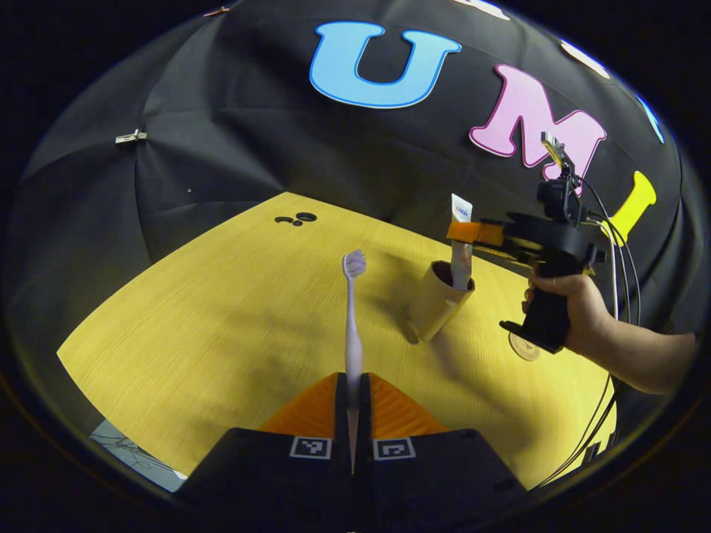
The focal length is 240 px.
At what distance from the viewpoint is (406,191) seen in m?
0.551

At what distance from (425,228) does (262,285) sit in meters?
0.462

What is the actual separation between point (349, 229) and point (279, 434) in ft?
1.729

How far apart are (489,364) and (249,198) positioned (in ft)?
2.367

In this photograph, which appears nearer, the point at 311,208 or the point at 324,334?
the point at 324,334

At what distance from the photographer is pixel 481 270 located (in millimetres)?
574

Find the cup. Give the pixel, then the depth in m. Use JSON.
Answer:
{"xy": [438, 301], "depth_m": 0.278}

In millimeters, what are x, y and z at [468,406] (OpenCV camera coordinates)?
(147, 204, 231)

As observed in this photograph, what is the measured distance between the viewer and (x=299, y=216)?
1.799 ft

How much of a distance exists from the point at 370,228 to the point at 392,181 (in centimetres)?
14.6

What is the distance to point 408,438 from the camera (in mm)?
64

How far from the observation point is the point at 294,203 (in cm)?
60.8

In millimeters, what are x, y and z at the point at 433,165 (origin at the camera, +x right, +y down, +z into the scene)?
(178, -264, 478)

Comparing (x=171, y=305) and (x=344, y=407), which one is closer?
(x=344, y=407)

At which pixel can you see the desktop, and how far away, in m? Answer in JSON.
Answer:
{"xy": [216, 326], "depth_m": 0.244}

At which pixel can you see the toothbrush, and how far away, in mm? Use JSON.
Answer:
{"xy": [351, 326], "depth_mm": 149}

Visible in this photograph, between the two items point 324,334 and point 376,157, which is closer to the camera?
point 324,334

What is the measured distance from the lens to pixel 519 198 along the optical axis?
1.508 ft

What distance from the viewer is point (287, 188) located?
24.98 inches

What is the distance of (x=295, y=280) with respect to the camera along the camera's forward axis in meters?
0.358
